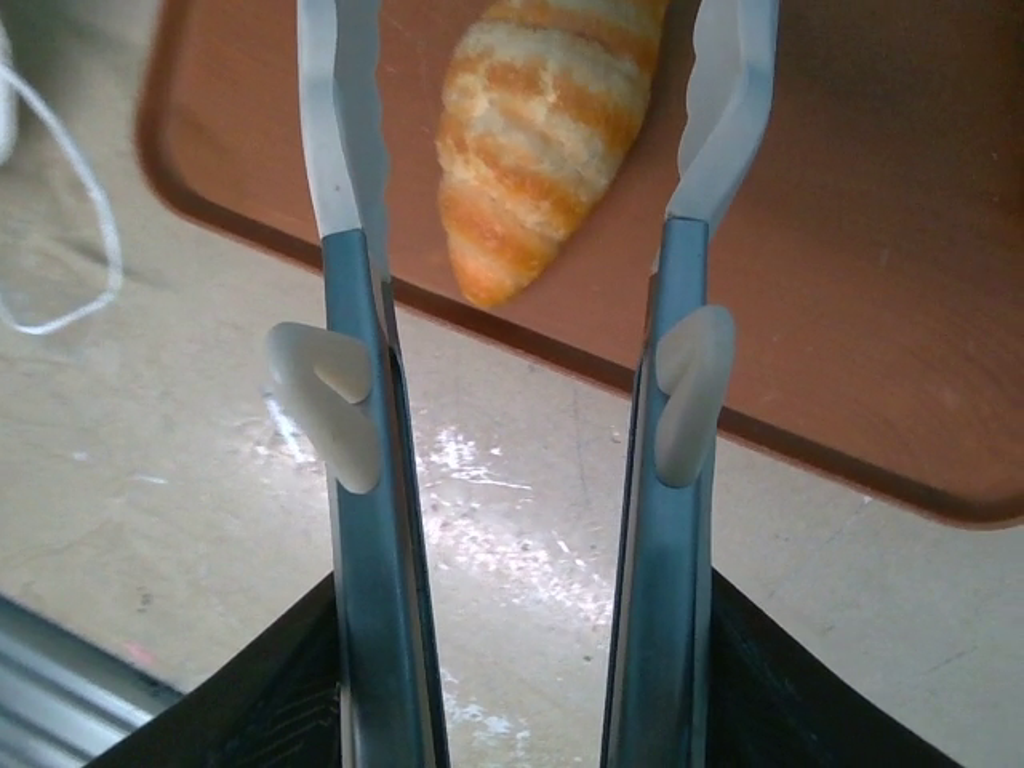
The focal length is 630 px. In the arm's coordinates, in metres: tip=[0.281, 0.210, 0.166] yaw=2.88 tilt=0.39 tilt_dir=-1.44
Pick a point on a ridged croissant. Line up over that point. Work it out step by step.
Ridged croissant: at (546, 95)
Where the gripper would land: (586, 414)
Gap right in the picture: about -0.009 m
Gap up in the picture: about 0.107 m
Picture right, in the arm's axes = (cos(yaw), sin(yaw)) = (cos(2.88), sin(2.88)) = (-0.966, 0.259)
Picture up, in the arm's axes = (-sin(yaw), cos(yaw)) = (-0.259, -0.966)
Move = gap right * picture right + gap up * picture up = -0.009 * (-0.966, 0.259) + 0.107 * (-0.259, -0.966) = (-0.019, -0.106) m
Goal = tip + move = (0.281, 0.210) + (-0.019, -0.106) = (0.262, 0.104) m
Length of the move = sqrt((-0.019)^2 + (-0.106)^2) = 0.108 m
Lined up to begin with (within 0.02 m)? 0.108 >= 0.02, so no
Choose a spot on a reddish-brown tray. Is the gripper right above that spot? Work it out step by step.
Reddish-brown tray: at (869, 248)
Where the gripper would land: (586, 414)
Gap right in the picture: about 0.100 m
Gap up in the picture: about 0.062 m
Picture right, in the arm's axes = (cos(yaw), sin(yaw)) = (cos(2.88), sin(2.88)) = (-0.966, 0.259)
Picture up, in the arm's axes = (-sin(yaw), cos(yaw)) = (-0.259, -0.966)
Move = gap right * picture right + gap up * picture up = 0.100 * (-0.966, 0.259) + 0.062 * (-0.259, -0.966) = (-0.113, -0.034) m
Goal = tip + move = (0.281, 0.210) + (-0.113, -0.034) = (0.168, 0.176) m
Length of the move = sqrt((-0.113)^2 + (-0.034)^2) = 0.118 m
Lined up (within 0.02 m)? 0.118 >= 0.02, so no
